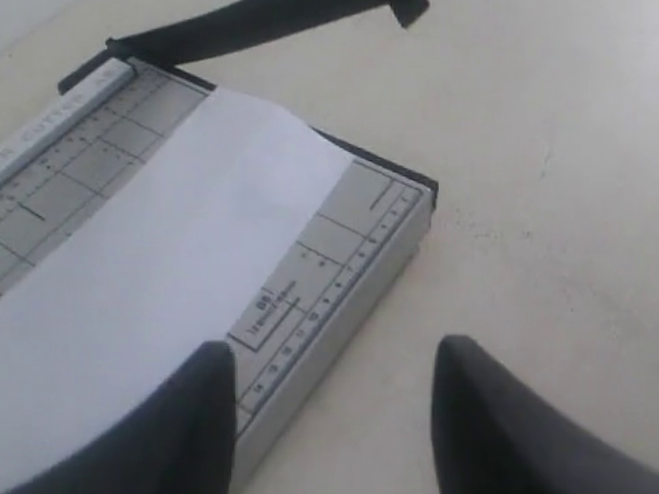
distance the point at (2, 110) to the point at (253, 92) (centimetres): 17.9
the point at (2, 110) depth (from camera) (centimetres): 47.7
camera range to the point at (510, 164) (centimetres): 39.6
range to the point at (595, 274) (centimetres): 34.5
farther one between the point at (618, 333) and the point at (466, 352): point at (618, 333)
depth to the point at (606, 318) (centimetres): 32.9
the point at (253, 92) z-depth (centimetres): 45.7
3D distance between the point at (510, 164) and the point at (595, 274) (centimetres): 8.6
